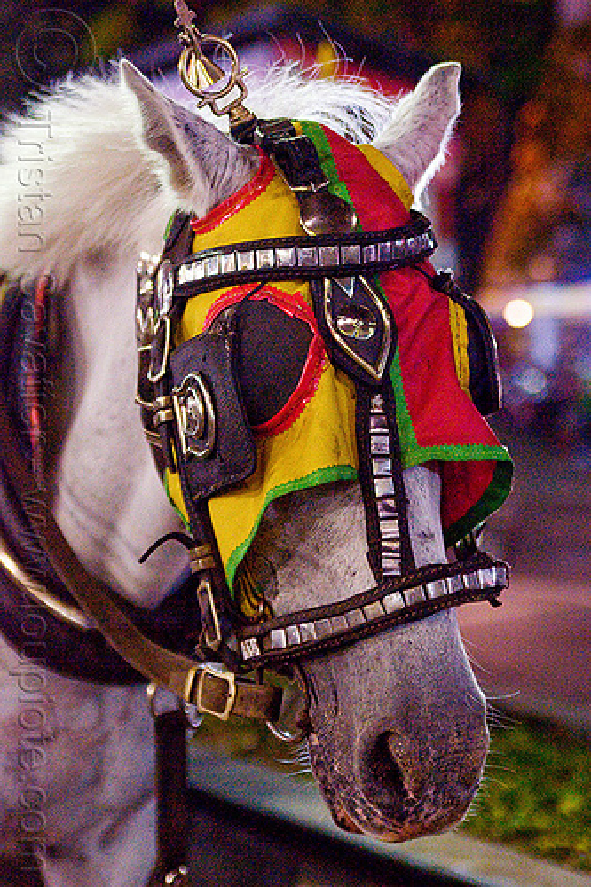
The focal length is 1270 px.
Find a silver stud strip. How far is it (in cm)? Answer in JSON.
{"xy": [375, 611], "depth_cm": 85.9}
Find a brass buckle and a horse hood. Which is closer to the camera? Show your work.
Brass buckle: pixel (203, 685), depth: about 99.7 cm
Horse hood: pixel (327, 389), depth: about 88.7 cm
Comparison: 88.7 < 99.7
Answer: horse hood
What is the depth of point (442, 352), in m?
0.933
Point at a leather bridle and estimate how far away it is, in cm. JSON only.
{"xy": [373, 414], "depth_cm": 88.9}
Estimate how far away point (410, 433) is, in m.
0.894
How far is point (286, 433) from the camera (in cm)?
89.8
